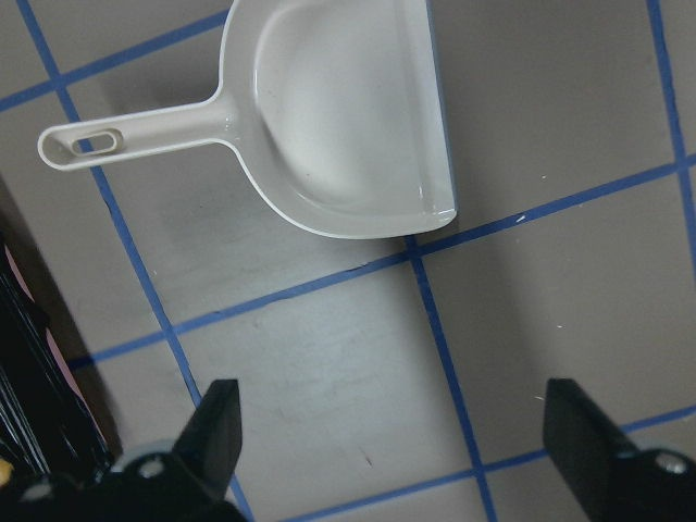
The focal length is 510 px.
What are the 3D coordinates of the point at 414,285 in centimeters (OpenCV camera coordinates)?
(5.3, 2.3, 46.5)

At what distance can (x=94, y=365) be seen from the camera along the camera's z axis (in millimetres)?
487

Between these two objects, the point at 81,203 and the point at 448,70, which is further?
the point at 81,203

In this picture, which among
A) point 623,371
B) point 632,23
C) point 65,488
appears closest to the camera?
point 65,488

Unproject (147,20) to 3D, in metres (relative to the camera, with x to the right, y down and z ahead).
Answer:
(-0.171, -0.196, 0.415)

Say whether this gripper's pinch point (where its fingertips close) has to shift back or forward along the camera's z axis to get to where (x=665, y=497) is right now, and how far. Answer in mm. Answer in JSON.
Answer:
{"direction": "back", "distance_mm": 78}

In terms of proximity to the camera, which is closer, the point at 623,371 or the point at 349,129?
the point at 349,129

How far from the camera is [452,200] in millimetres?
439

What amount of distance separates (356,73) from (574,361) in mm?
330

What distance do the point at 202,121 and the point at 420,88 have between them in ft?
0.58

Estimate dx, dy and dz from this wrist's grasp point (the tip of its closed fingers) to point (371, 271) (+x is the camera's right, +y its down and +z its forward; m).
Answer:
(0.002, -0.028, 0.303)

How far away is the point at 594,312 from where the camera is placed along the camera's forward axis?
46.9 centimetres

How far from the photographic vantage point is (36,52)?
0.42m

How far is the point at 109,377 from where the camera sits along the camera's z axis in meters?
0.49

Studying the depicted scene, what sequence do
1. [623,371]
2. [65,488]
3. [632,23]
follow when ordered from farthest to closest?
1. [623,371]
2. [632,23]
3. [65,488]

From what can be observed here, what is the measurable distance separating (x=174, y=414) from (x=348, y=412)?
171 millimetres

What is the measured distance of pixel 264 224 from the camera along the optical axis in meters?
0.45

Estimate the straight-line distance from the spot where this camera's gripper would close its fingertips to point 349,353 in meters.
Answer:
0.33

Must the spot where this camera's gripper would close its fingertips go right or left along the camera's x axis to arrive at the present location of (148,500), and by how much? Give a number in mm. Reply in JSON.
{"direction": "left", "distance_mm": 47}

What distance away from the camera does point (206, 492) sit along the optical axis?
8.4cm

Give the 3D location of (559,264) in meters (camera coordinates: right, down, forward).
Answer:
(0.183, 0.004, 0.459)

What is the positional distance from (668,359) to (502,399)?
6.27 inches

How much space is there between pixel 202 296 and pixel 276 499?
0.742ft

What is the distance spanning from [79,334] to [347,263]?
0.26 metres

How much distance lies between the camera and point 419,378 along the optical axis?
1.597ft

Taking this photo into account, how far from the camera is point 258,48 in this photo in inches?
16.04

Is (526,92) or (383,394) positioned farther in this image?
(383,394)
